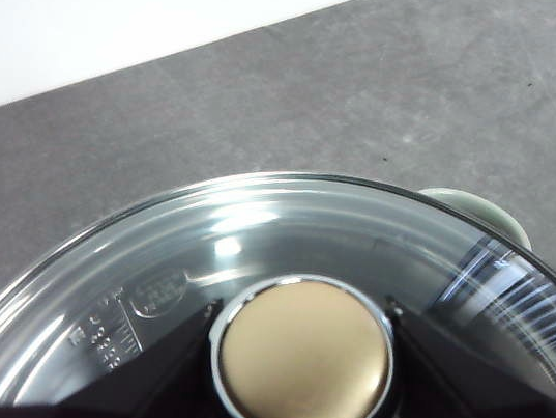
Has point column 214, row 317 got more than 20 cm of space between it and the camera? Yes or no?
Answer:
No.
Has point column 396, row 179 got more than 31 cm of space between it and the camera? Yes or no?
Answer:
Yes.
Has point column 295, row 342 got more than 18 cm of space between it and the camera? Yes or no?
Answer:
No.
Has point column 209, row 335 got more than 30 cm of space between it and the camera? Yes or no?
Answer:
No.
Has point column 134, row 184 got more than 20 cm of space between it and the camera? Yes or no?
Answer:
Yes.
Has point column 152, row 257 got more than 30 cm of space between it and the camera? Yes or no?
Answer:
No.
